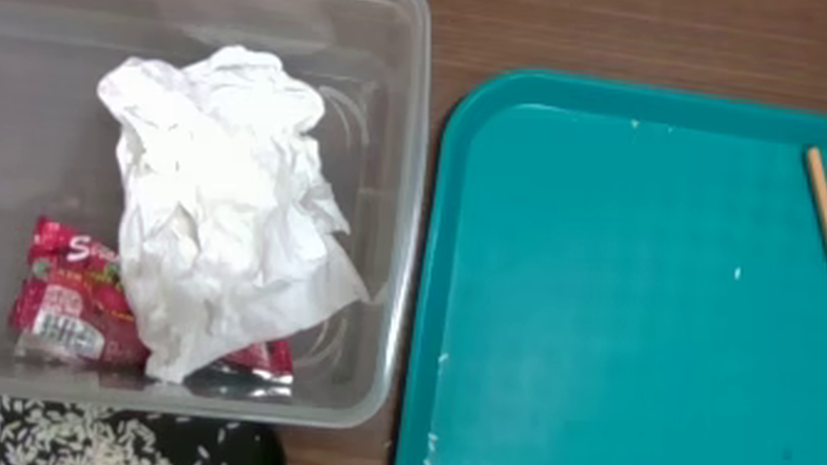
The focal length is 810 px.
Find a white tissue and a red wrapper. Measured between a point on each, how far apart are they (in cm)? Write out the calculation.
White tissue: pixel (238, 273), depth ≈ 37.5 cm
Red wrapper: pixel (73, 320), depth ≈ 37.6 cm
Difference in the image plane ≈ 8.1 cm
Depth difference = 37.6 - 37.5 = 0.1 cm
Distance = √(difference in the image plane² + depth difference²) = √(8.1² + 0.1²) = 8.1 cm
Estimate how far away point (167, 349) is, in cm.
35.7
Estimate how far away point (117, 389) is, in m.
0.342
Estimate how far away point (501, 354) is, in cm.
42.2
